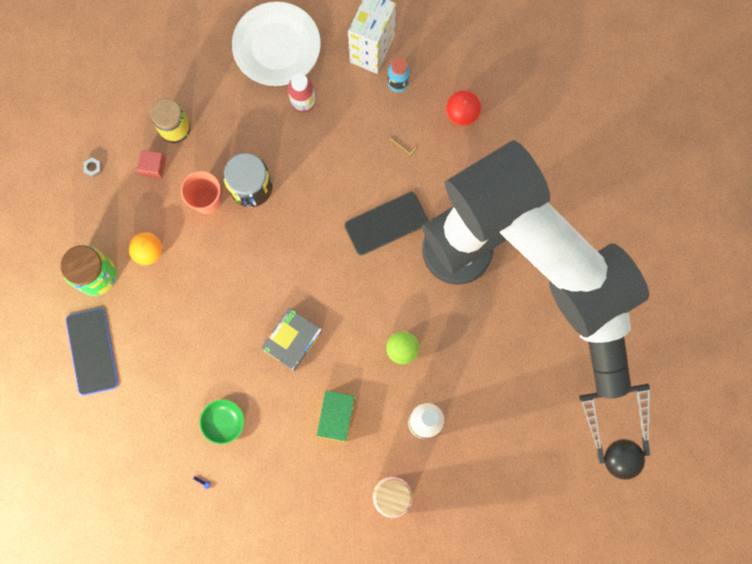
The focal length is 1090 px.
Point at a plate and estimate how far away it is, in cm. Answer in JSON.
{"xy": [275, 43], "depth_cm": 219.9}
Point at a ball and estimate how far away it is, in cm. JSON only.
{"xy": [624, 459], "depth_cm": 176.4}
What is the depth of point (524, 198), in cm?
152.6
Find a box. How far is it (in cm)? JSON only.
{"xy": [371, 33], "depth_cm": 203.7}
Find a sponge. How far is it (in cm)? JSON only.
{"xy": [336, 415], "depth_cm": 204.3}
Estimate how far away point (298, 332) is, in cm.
207.8
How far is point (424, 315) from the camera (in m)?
2.112
